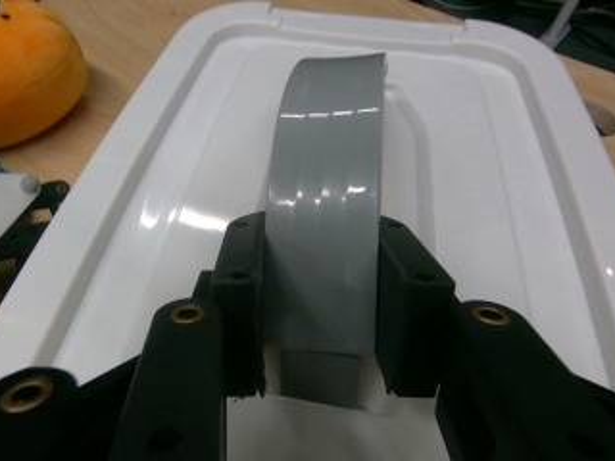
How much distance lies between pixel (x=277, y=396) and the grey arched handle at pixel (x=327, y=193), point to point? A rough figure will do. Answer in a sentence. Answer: The real-world distance between pixel (x=277, y=396) and the grey arched handle at pixel (x=327, y=193) is approximately 48mm.
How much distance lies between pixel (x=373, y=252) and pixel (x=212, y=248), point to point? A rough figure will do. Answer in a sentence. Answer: The real-world distance between pixel (x=373, y=252) and pixel (x=212, y=248) is approximately 52mm.
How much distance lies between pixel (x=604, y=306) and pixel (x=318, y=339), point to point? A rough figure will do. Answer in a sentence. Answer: The real-world distance between pixel (x=604, y=306) and pixel (x=318, y=339) is approximately 72mm.
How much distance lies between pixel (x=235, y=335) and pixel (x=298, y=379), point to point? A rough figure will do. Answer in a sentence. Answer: The real-world distance between pixel (x=235, y=335) and pixel (x=298, y=379) is approximately 29mm.
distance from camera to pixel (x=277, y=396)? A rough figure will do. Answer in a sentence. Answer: The depth of pixel (x=277, y=396) is 96mm.
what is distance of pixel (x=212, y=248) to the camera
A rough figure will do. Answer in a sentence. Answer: The distance between the camera and pixel (x=212, y=248) comes out to 120mm.
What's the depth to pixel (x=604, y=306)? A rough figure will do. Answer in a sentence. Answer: The distance between the lens and pixel (x=604, y=306) is 107mm.
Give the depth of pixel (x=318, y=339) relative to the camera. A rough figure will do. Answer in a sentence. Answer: Pixel (x=318, y=339) sits 90mm from the camera.
